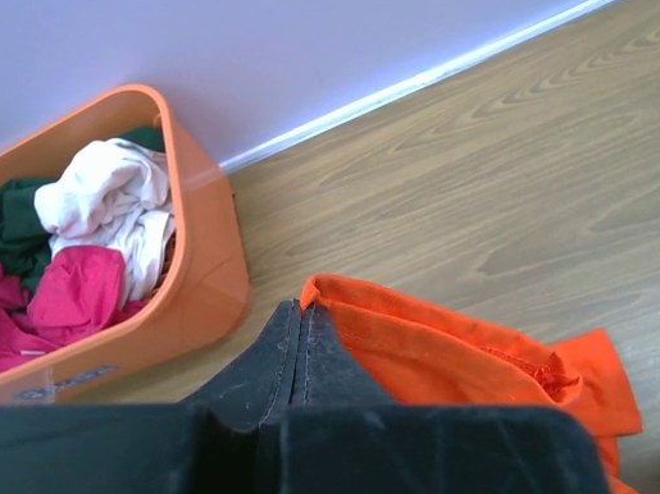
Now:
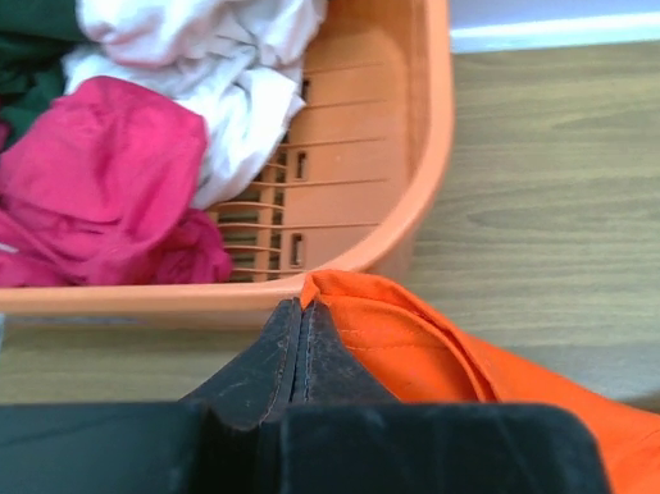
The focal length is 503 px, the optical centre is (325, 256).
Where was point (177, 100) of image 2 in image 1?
[107, 245]
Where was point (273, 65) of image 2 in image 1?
[154, 208]
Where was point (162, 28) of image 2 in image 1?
[81, 217]
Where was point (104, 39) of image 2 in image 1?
[56, 232]
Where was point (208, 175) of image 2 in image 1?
[134, 280]
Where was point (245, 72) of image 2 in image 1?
[140, 217]
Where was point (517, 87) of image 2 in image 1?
[297, 168]
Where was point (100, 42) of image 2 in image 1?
[56, 233]
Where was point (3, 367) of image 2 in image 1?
hidden
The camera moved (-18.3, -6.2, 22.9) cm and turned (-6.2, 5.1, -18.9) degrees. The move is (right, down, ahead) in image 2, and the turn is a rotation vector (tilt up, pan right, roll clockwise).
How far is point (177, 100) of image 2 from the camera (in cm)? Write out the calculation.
Match in image 1: (107, 245)
Lens distortion: small
With the camera's turn undone = (107, 245) rotated by (6.2, -5.1, 18.9) degrees = (74, 107)
Shift in x = 74 - 177 = -103 px
Pixels from centre = 74 - 325 = -251 px
Depth = (focal length * move right - pixels from centre * move ahead) / shift = (503 * (-18.3) - (-251) * 22.9) / (-103) = (-9204.9 - (-5747.9)) / (-103) = -3457 / (-103) = 33.6 cm
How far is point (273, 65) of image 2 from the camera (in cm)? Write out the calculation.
Match in image 1: (154, 208)
Lens distortion: small
With the camera's turn undone = (154, 208) rotated by (6.2, -5.1, 18.9) degrees = (134, 87)
Shift in x = 134 - 273 = -139 px
Pixels from centre = 134 - 325 = -191 px
Depth = (focal length * move right - pixels from centre * move ahead) / shift = (503 * (-18.3) - (-191) * 22.9) / (-139) = (-9204.9 - (-4373.9)) / (-139) = -4831 / (-139) = 34.8 cm
